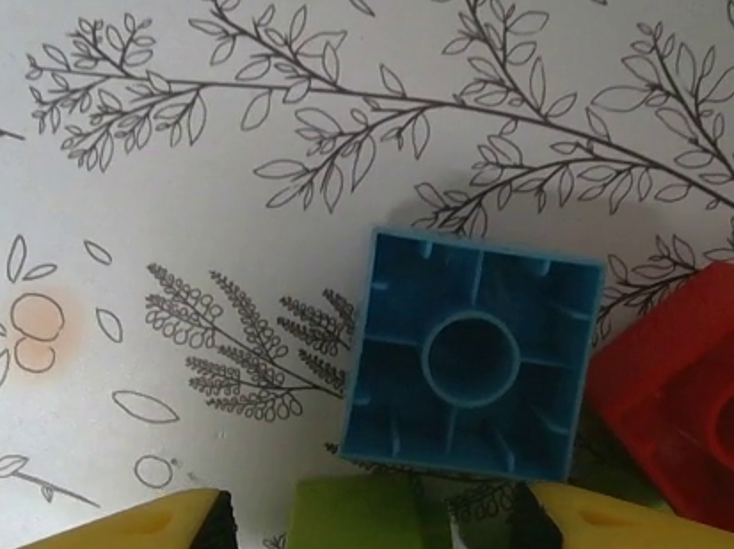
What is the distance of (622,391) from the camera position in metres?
0.098

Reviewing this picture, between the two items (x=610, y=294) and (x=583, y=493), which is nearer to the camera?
(x=583, y=493)

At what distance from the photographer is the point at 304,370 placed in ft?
0.382

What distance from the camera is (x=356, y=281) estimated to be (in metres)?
0.115

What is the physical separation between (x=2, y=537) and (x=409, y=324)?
81mm

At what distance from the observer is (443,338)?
0.102 meters

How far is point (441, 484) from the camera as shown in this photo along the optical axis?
0.119 meters

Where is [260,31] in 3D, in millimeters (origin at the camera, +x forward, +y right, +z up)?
(110, -17, 39)

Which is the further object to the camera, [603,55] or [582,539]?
[603,55]

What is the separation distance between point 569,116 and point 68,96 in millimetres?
81

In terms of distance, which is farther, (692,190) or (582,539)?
(692,190)

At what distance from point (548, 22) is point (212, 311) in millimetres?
72

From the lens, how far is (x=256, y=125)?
0.366ft

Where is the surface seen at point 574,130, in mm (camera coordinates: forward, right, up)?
(113, 34, 24)

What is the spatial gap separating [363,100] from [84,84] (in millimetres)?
45

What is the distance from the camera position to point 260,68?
110 mm

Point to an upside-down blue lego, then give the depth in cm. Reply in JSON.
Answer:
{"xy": [468, 370], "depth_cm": 10.0}

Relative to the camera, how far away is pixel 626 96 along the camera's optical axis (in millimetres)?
112
